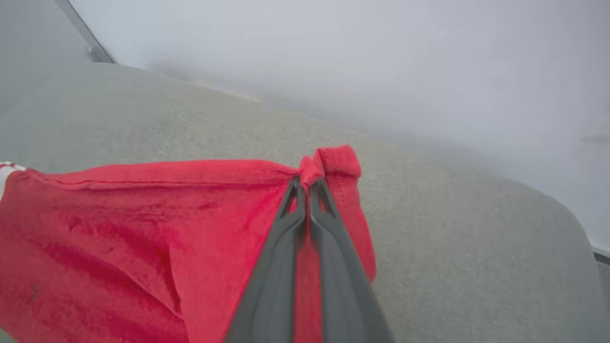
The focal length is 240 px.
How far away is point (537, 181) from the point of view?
0.494 m

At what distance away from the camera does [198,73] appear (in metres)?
0.697

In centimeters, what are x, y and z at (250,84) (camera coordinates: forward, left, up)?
(63.5, 14.5, 23.3)

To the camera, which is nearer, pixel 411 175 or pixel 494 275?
pixel 494 275

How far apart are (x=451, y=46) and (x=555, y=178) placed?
1.260 ft

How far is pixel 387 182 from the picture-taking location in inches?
13.52

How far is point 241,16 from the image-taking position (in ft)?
1.599

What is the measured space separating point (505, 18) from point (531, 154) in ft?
0.959

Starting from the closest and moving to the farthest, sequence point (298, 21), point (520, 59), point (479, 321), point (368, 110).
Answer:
point (479, 321) → point (520, 59) → point (298, 21) → point (368, 110)

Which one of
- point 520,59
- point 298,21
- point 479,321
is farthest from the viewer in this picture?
point 298,21

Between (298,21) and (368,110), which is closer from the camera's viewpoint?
(298,21)

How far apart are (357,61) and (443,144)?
27.5 centimetres

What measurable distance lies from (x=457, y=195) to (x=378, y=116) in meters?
0.268

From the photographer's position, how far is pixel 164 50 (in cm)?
68.3

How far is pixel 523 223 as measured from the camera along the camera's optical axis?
1.036ft

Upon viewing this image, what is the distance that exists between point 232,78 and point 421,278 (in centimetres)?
63.9

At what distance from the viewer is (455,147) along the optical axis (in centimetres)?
51.9

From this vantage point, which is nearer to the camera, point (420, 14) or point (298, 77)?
point (420, 14)

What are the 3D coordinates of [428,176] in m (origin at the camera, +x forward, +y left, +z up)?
(0.355, -0.194, -0.011)

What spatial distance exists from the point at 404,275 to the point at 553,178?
0.478 metres

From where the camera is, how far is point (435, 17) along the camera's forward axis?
35.2 cm

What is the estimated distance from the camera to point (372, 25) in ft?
1.304

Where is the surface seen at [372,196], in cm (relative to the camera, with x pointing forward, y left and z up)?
(32.6, -9.8, -3.9)
